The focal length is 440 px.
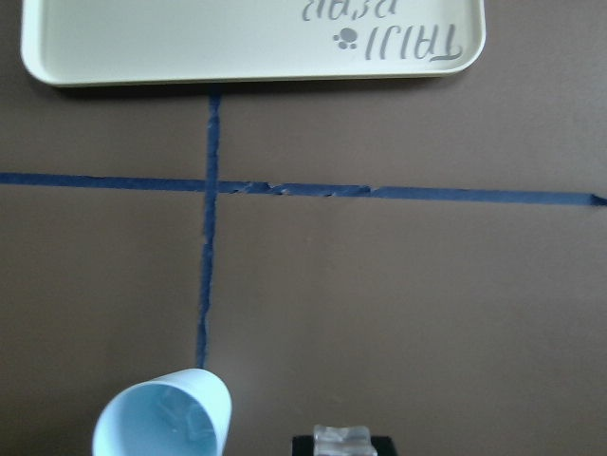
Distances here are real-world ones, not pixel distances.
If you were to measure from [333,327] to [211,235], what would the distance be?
122 millimetres

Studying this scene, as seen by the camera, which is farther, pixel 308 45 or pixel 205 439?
pixel 308 45

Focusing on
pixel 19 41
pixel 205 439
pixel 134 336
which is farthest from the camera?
pixel 19 41

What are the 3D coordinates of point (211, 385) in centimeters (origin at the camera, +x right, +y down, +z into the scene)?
(-6.5, 11.1, 30.6)

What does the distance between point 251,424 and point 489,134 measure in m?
0.296

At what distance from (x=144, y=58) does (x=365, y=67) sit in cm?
18.4

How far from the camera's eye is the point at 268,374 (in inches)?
13.48

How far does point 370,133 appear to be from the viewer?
35.7 centimetres

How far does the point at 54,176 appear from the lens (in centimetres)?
36.4

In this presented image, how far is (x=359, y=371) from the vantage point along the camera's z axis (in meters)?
0.340

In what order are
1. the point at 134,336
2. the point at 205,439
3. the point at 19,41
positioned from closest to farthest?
1. the point at 205,439
2. the point at 134,336
3. the point at 19,41

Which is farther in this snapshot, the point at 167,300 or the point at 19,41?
the point at 19,41

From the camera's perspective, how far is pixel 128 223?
0.358 metres

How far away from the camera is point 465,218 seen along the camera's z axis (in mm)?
348

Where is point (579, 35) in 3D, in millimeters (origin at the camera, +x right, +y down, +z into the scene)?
(226, -157, 358)

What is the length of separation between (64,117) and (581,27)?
43.6 centimetres

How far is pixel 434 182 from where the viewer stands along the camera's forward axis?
351 mm

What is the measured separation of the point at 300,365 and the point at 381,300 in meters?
0.081

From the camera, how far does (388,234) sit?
349mm

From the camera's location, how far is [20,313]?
0.355 meters

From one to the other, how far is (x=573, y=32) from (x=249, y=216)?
305 mm

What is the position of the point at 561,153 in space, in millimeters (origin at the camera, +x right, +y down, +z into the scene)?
(205, -58, 350)

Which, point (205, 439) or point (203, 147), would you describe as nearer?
point (205, 439)
